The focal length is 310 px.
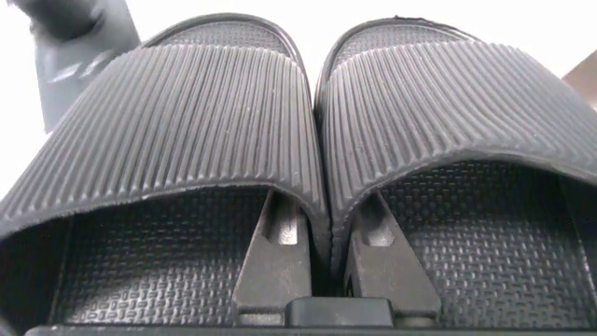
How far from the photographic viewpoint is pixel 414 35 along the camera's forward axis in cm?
13.7

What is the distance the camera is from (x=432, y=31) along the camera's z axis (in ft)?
0.458

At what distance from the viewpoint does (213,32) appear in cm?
13.4

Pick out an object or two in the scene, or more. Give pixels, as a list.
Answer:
- black slippers [215, 103]

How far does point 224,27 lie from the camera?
0.447 ft
